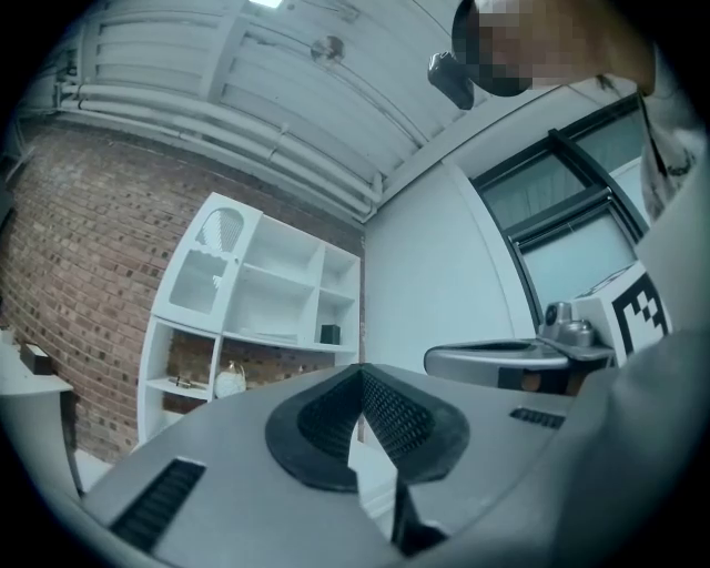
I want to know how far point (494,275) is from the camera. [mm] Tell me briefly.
Point (494,275) has a depth from the camera of 755 mm.
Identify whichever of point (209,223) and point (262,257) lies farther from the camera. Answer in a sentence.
Comparing point (262,257) and point (209,223), the more distant object is point (262,257).
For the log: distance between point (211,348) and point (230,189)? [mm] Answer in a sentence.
The actual distance between point (211,348) and point (230,189) is close to 1160 mm.
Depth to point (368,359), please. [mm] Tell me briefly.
Point (368,359) appears at a camera distance of 1280 mm.
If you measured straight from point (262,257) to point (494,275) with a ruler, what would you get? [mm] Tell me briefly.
Between point (262,257) and point (494,275), the distance is 1364 mm.
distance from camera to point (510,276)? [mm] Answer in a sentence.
The distance between the camera and point (510,276) comes out to 671 mm.
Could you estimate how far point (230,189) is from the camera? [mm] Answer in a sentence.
The estimated depth of point (230,189) from the camera is 1034 mm.
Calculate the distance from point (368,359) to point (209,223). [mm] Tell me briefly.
The 3D distance between point (368,359) and point (209,223) comes to 1372 mm.
